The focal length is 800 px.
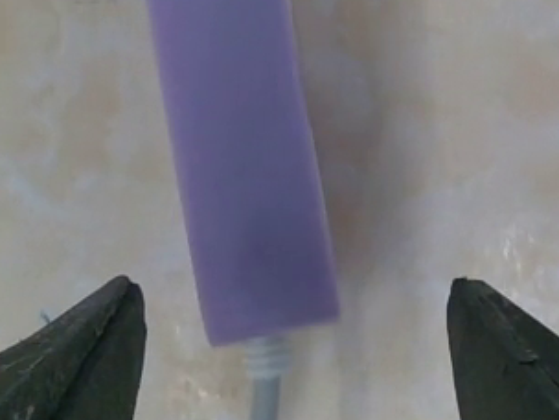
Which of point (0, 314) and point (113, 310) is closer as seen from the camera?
point (113, 310)

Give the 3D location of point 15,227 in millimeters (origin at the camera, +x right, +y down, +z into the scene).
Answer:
(-75, 5, 231)

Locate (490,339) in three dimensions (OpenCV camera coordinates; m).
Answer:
(0.031, 0.019, 0.115)

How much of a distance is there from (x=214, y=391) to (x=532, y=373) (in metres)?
0.144

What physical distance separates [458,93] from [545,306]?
0.211 feet

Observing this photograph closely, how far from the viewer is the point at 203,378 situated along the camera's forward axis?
0.751 ft

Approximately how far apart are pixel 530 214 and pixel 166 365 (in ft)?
0.364

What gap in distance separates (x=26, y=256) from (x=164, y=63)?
0.084 metres

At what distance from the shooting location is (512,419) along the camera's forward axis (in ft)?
0.341

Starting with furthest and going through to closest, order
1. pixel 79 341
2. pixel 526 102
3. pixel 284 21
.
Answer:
pixel 526 102 → pixel 284 21 → pixel 79 341

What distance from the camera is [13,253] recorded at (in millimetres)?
232

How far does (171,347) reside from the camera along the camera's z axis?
229mm

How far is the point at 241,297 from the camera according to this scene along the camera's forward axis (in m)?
0.181

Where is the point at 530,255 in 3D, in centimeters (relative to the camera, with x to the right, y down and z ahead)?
(7.0, 1.3, 21.9)

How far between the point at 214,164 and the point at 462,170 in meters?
0.077

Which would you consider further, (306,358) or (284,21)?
(306,358)

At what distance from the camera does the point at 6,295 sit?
23.2 cm

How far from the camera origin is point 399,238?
222 mm

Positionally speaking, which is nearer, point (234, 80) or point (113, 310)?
point (113, 310)

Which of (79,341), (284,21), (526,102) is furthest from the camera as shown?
(526,102)

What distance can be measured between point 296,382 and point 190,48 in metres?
0.101

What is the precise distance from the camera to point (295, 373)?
0.743 ft

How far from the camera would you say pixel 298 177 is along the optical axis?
7.00 inches
